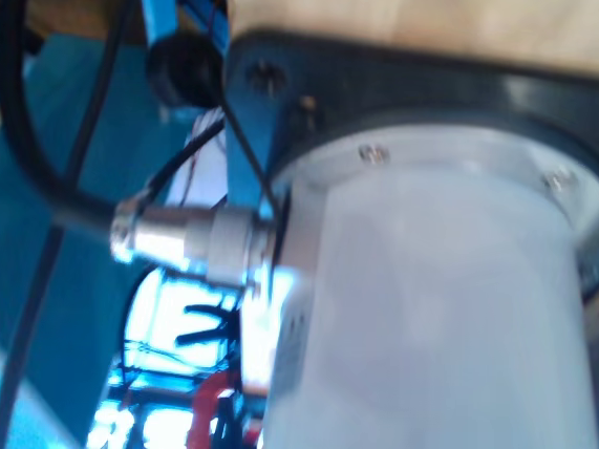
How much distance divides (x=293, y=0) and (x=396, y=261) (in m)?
0.071

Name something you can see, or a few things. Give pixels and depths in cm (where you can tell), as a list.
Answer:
- white arm column [426,328]: 15.4 cm
- black cable connector [194,241]

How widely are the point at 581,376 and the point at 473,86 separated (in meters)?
0.079

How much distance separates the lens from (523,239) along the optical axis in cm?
17.4

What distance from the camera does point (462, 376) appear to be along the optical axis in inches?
5.78

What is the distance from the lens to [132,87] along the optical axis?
127.1cm

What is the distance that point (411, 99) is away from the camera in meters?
0.172

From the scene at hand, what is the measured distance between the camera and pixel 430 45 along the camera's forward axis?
16.1 cm

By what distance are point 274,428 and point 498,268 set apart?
71mm

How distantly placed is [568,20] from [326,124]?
0.069 meters

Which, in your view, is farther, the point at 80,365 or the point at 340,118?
the point at 80,365

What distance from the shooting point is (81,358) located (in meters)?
1.015

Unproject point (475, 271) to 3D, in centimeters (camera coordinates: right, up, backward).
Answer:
(4.5, -1.2, -16.4)

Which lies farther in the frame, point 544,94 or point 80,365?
point 80,365

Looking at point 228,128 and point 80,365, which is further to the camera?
point 80,365

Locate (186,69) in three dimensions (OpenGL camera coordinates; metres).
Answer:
(-0.031, 0.043, -0.176)

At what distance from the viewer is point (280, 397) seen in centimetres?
16.7

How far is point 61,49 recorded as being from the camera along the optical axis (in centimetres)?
132.8
